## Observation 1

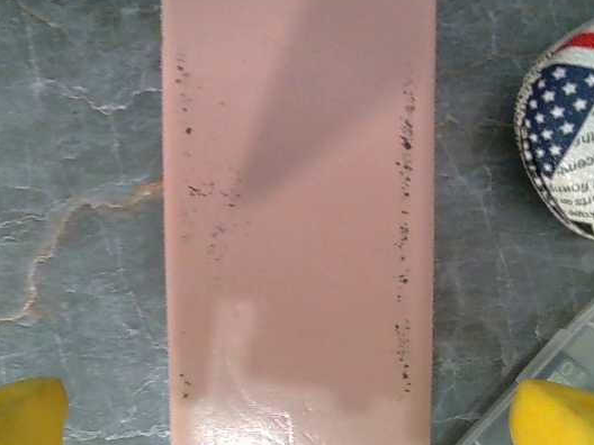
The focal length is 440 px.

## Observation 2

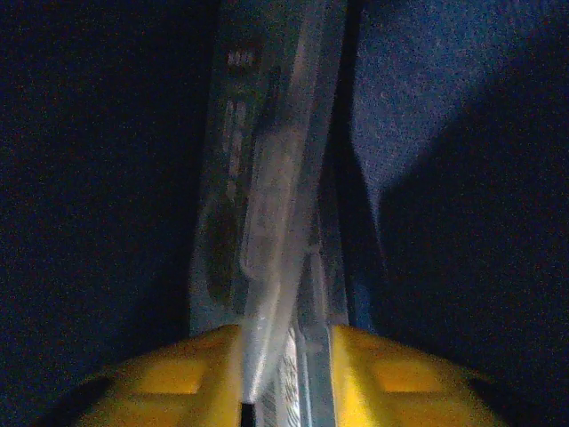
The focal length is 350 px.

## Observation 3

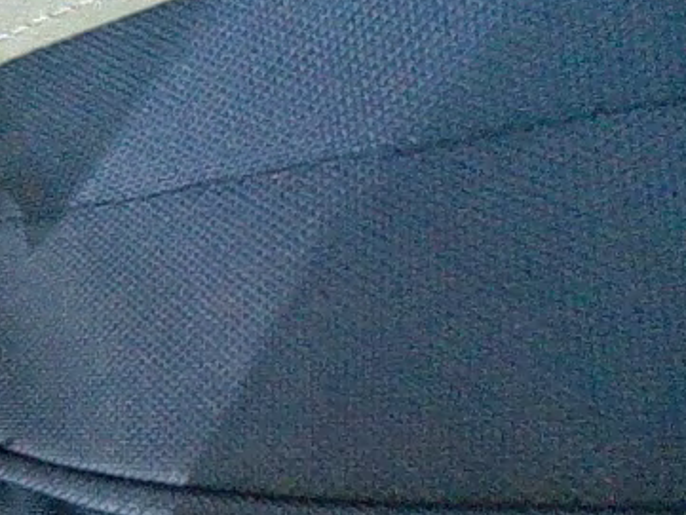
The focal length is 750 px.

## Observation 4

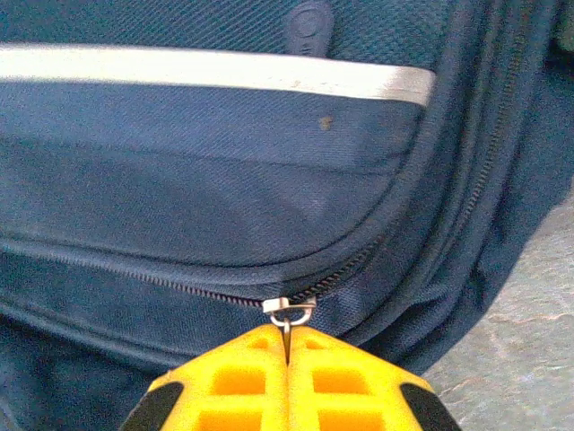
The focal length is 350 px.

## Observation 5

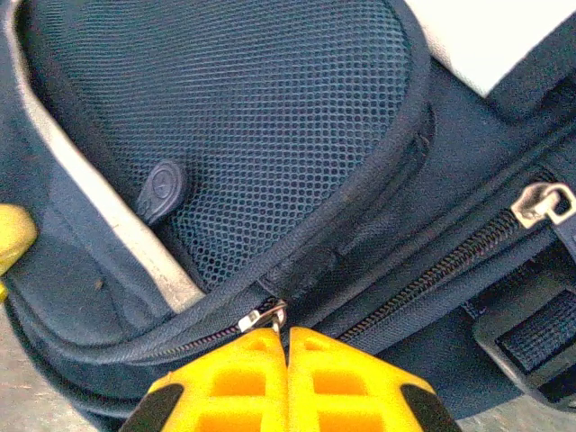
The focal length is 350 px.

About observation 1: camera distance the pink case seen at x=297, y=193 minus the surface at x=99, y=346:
-4 centimetres
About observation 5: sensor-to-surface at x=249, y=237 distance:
9 centimetres
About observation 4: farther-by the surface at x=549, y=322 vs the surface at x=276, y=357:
8 centimetres
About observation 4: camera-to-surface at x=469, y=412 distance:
15 centimetres
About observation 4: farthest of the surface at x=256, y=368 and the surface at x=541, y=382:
the surface at x=541, y=382
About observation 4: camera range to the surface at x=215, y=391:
7 centimetres
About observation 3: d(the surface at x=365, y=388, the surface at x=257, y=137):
3 centimetres
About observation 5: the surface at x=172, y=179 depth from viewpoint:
10 centimetres
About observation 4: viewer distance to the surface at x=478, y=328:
16 centimetres
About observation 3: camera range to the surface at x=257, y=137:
9 centimetres
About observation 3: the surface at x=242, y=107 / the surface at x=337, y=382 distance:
4 centimetres
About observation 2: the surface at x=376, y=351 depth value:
7 centimetres
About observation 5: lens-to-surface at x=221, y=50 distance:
11 centimetres
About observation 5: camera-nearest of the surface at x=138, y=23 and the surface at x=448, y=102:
the surface at x=448, y=102
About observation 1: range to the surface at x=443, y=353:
13 centimetres
